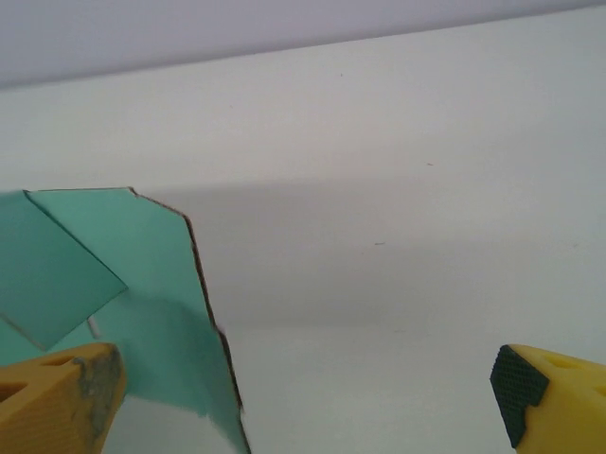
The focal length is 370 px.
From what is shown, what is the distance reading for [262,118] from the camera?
0.418 meters

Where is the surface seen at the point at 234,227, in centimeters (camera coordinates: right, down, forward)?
(-6.4, 0.1, 33.4)

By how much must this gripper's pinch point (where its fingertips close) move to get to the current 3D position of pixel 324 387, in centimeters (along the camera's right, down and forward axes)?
(1.2, 7.2, 15.2)

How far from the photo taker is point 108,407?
0.089 m

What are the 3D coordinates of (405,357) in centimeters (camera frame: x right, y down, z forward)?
(6.8, 8.9, 24.9)

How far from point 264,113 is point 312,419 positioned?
31.8 cm

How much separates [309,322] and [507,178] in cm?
21.6

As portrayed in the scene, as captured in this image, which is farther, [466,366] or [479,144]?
[479,144]

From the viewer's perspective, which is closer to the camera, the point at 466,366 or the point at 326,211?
the point at 466,366

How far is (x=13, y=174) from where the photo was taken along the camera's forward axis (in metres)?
0.419

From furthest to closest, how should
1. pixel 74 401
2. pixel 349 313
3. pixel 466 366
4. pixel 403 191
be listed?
pixel 403 191
pixel 349 313
pixel 466 366
pixel 74 401

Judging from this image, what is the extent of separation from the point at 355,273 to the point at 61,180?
33.9 cm

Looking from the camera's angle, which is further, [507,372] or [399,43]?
[399,43]

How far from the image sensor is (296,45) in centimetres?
49.6

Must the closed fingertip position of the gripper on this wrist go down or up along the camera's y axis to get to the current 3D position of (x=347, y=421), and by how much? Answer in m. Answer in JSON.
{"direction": "down", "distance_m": 0.087}

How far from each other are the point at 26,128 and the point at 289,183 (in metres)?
0.373

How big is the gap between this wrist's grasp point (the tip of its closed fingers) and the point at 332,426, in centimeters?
16.6

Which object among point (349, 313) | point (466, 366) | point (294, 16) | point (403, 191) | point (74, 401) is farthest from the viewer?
point (294, 16)

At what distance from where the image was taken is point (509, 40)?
0.443m

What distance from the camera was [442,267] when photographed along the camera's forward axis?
11.19 inches

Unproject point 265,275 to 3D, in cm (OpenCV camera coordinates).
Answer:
(-3.2, 4.0, 30.1)

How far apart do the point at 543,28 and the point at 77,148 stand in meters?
0.580

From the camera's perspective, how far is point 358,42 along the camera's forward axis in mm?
482

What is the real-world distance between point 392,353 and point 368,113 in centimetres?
25.6

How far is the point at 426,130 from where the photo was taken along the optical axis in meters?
0.373

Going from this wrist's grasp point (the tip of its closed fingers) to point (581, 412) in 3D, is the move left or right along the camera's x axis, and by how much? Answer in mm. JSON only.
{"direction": "right", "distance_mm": 48}

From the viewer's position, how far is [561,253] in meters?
0.278
